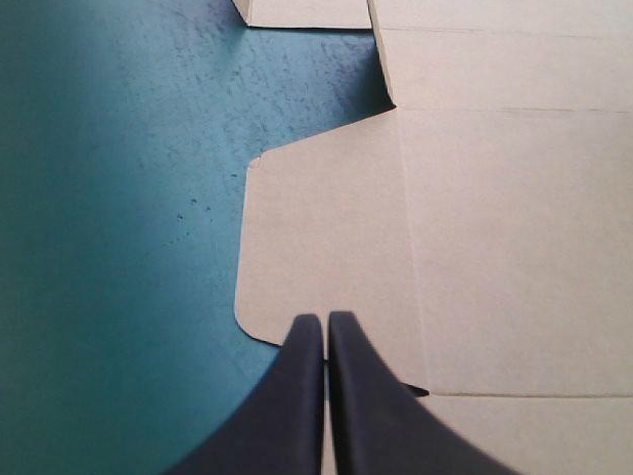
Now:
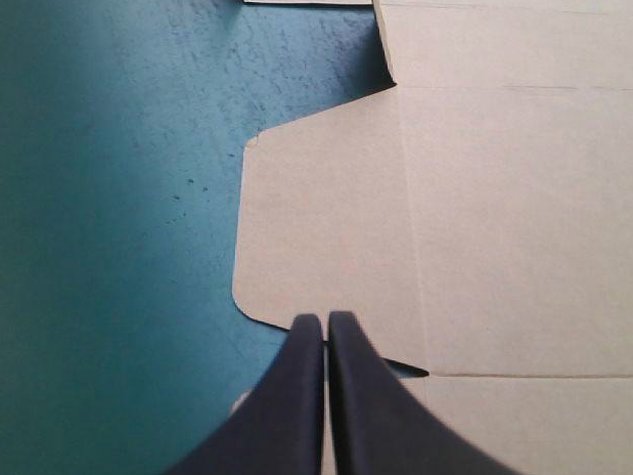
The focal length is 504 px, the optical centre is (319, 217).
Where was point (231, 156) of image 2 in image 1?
[234, 176]
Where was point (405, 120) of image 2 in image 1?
[405, 141]
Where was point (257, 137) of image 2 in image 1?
[259, 158]
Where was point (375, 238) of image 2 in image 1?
[376, 257]
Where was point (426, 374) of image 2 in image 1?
[427, 393]
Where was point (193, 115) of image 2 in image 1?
[197, 136]
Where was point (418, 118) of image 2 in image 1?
[418, 139]
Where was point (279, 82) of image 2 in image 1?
[281, 104]
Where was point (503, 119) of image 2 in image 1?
[501, 140]
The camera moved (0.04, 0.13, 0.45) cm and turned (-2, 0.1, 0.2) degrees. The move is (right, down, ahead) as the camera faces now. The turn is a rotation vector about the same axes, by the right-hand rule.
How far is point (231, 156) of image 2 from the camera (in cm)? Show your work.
Same point in image 1: (234, 176)
Lens distortion: small
Corrected for the turn = (234, 176) rotated by (2, -0.1, -0.2) degrees = (233, 159)
Shift in y = 159 - 156 = 3 px, too small to triangulate
Depth by eye ~ 31.7 cm
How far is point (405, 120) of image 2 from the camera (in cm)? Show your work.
Same point in image 1: (405, 141)
Lens distortion: small
Corrected for the turn = (405, 141) rotated by (2, -0.1, -0.2) degrees = (404, 123)
Shift in y = 123 - 120 = 3 px, too small to triangulate
Depth by eye ~ 34.2 cm
